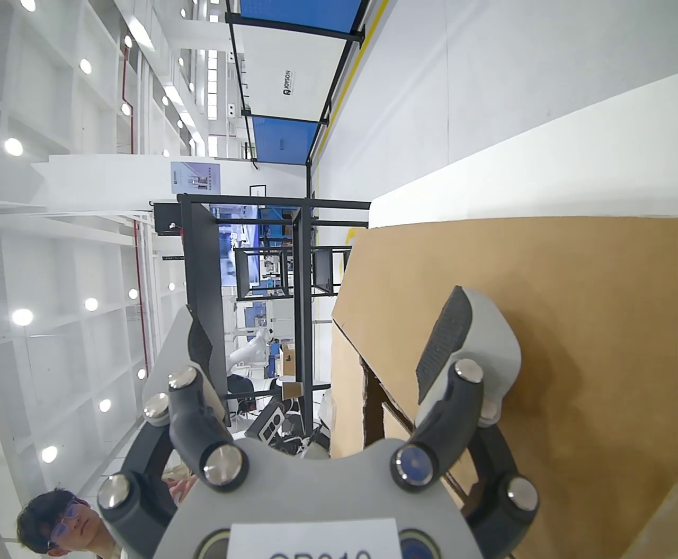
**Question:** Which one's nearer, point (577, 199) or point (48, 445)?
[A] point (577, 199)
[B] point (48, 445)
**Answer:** A

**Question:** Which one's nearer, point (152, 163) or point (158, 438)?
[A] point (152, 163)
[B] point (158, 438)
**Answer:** B

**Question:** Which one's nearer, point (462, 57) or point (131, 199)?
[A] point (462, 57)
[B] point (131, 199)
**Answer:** A

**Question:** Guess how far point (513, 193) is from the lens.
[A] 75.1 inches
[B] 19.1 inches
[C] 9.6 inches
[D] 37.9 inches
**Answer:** C

